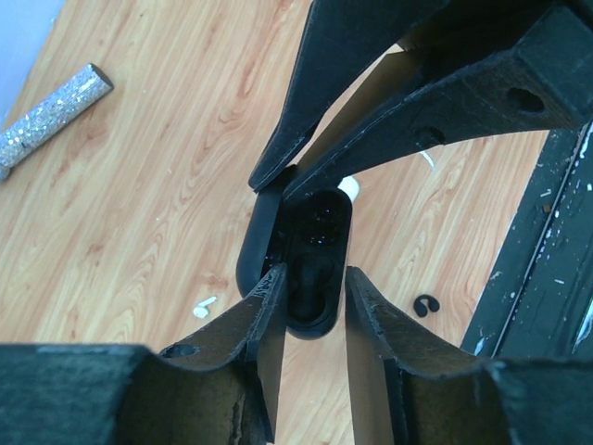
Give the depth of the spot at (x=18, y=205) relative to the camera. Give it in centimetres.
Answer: 58.9 centimetres
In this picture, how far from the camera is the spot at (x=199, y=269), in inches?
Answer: 19.8 inches
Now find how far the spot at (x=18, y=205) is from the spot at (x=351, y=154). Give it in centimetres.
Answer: 62.1 centimetres
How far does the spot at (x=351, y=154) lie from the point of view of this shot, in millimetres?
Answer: 123 millimetres
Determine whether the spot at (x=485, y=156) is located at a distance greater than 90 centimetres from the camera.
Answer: no
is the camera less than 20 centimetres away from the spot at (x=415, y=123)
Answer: yes
